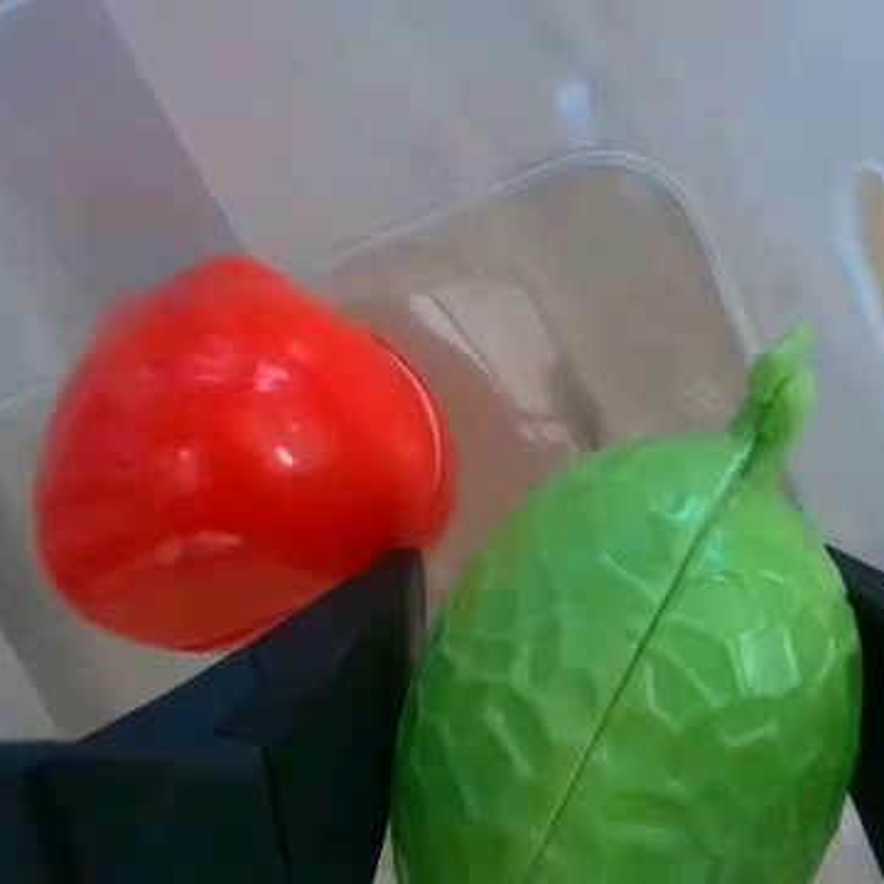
The lateral correction needed for the red fruit @ (x=236, y=455) is to the left.
The camera depth at the red fruit @ (x=236, y=455) is 4.3 inches.
In this image, the depth of the bumpy light green fruit @ (x=627, y=642) is roughly 2.8 inches.
In gripper coordinates, the vertical delta from the gripper's pointing axis to the red fruit @ (x=236, y=455) is 0.7 inches up.
